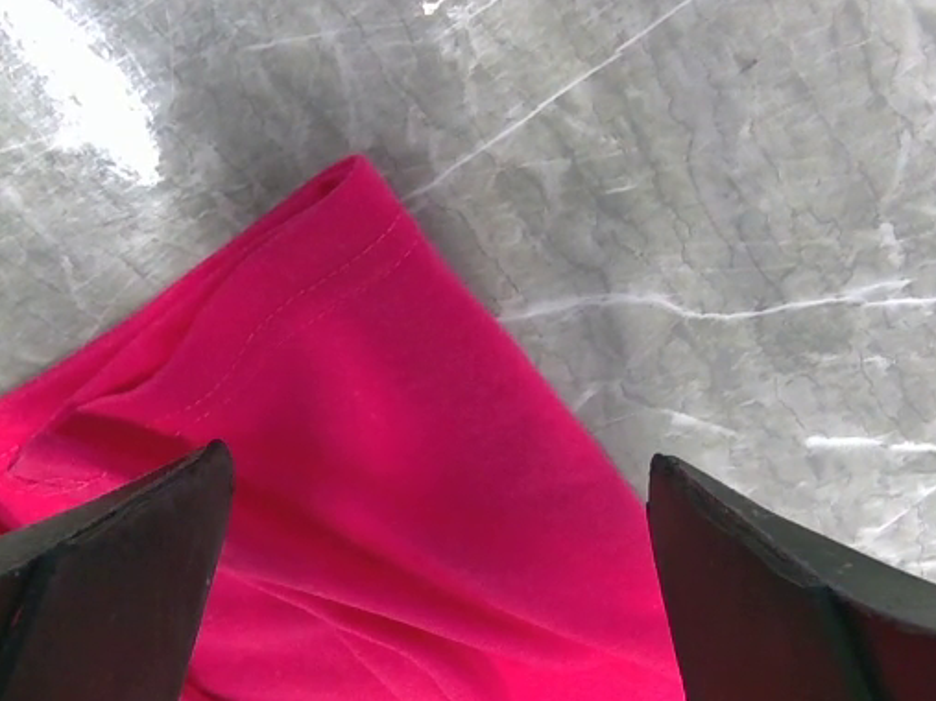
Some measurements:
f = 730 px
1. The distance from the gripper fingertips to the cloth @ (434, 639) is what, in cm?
about 7.1cm
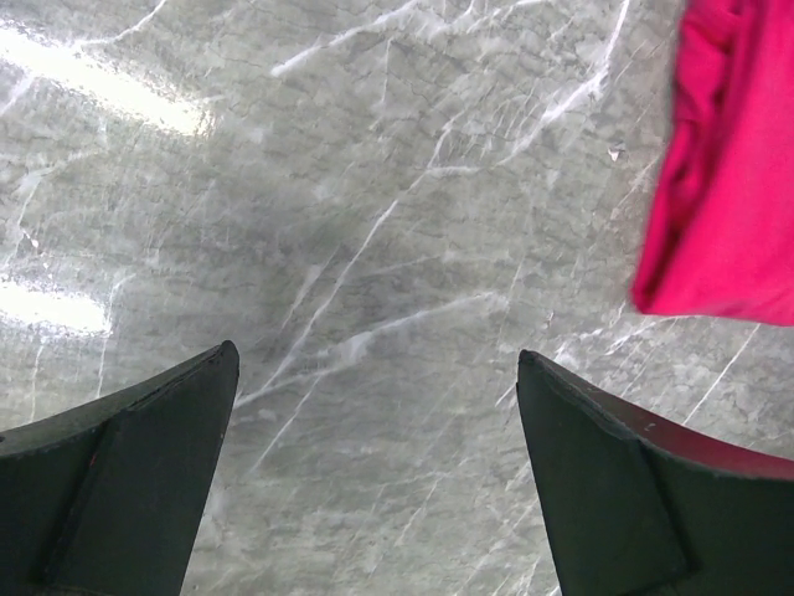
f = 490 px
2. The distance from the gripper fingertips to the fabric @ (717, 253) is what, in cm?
about 23.9cm
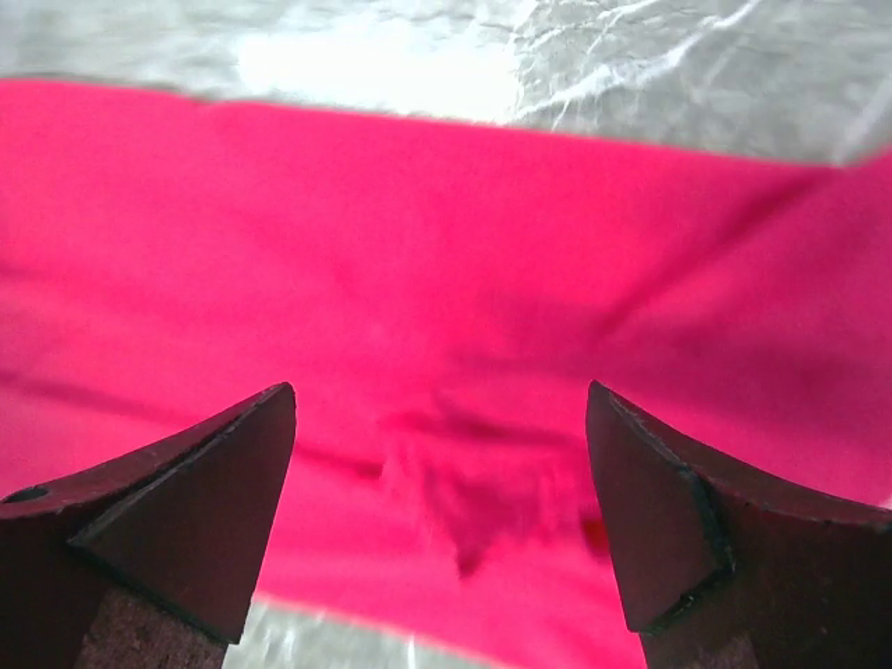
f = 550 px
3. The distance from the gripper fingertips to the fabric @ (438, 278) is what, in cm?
about 7.0cm
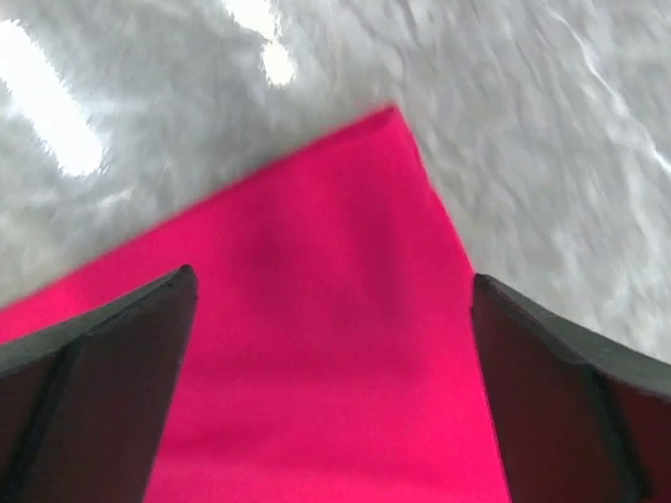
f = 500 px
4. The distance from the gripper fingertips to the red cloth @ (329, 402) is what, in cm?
about 13.6cm
